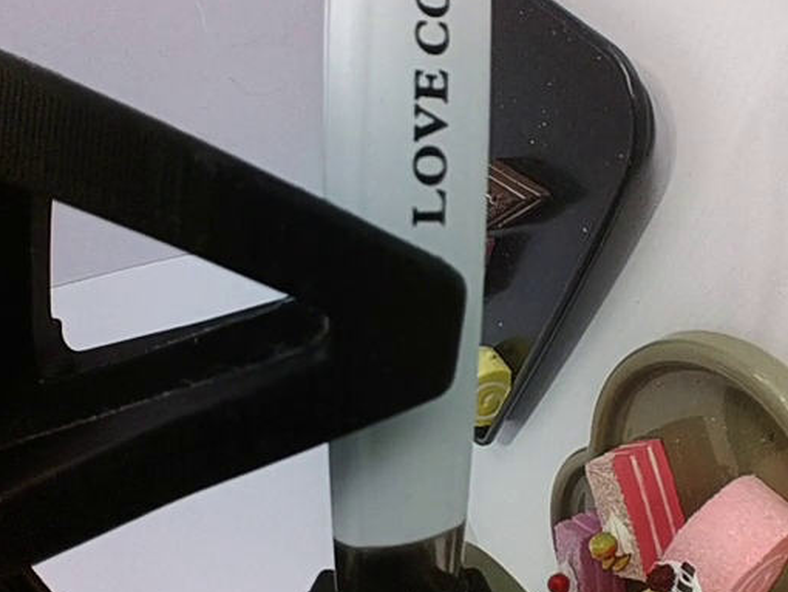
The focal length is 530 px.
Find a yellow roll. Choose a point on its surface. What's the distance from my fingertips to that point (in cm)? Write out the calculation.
Where the fingertips would meet: at (401, 591), depth: about 9.3 cm
Yellow roll: at (493, 384), depth: about 39.5 cm
Forward = object depth - fingertip depth = 39.5 - 9.3 = 30.2 cm
Right of the fingertips: about 6.9 cm
Down from the fingertips: about -0.4 cm
Distance = sqrt(forward^2 + right^2 + down^2) = sqrt(30.2^2 + 6.9^2 + (-0.4)^2) = 31.0 cm
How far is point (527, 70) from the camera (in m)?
0.278
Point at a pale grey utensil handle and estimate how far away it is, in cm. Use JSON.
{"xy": [408, 144], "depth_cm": 5.9}
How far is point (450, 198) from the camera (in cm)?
6.1
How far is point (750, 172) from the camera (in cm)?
15.9
